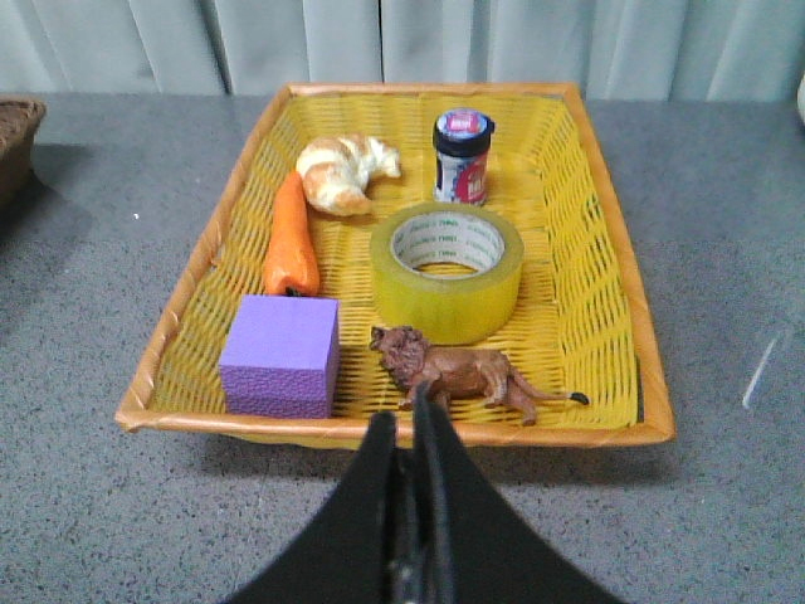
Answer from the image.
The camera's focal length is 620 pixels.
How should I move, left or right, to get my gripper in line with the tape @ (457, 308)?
right

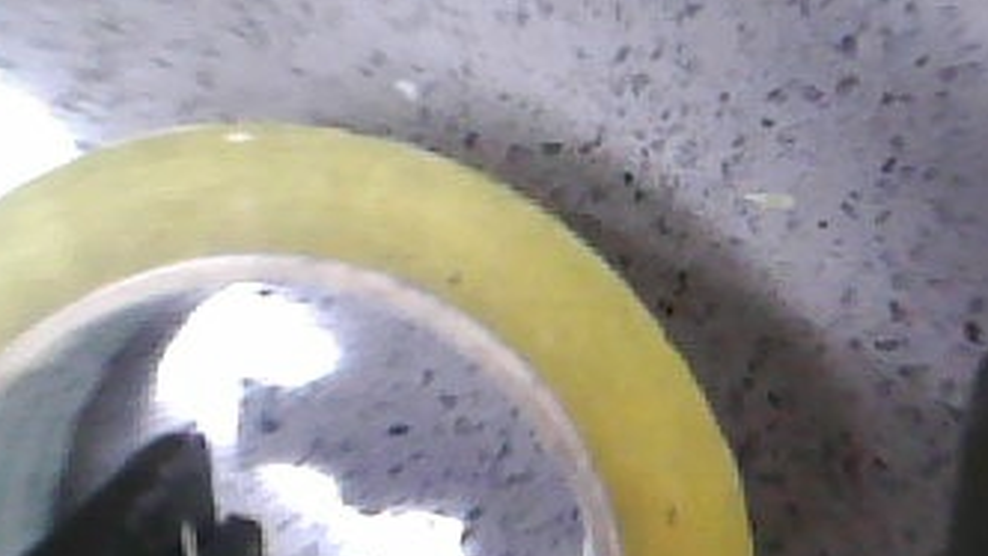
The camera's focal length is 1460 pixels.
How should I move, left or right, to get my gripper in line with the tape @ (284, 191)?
left

